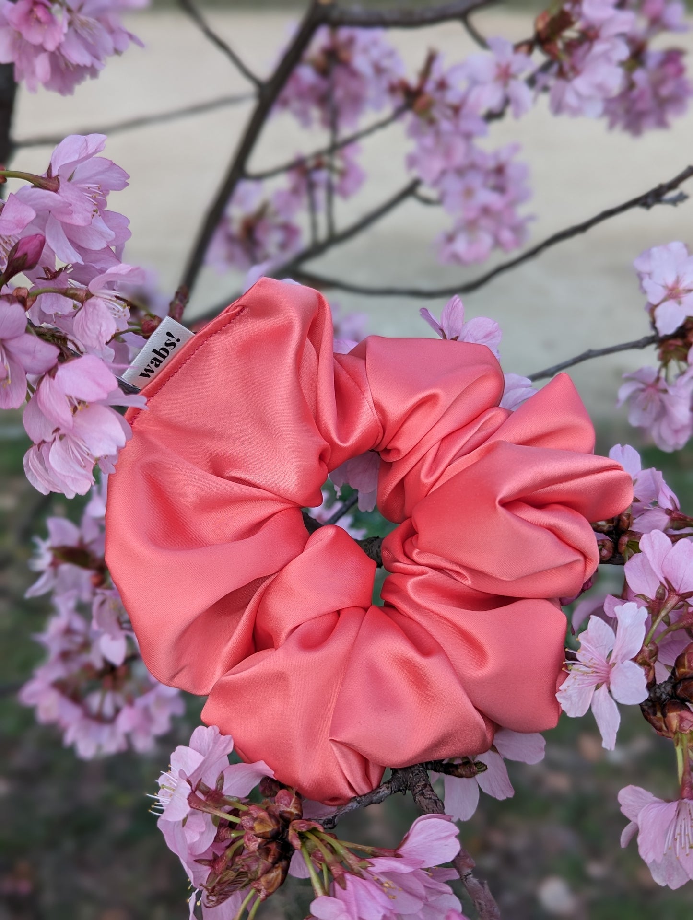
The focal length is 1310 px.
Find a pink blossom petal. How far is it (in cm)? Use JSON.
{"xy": [605, 716], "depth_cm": 30.3}
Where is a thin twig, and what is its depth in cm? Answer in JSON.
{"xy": [137, 121], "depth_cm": 67.0}
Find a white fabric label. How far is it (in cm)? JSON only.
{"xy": [158, 352], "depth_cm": 33.7}
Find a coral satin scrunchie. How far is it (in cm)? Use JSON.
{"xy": [319, 584], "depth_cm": 32.4}
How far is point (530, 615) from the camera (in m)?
0.32
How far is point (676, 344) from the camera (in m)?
0.39
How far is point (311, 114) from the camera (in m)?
0.79
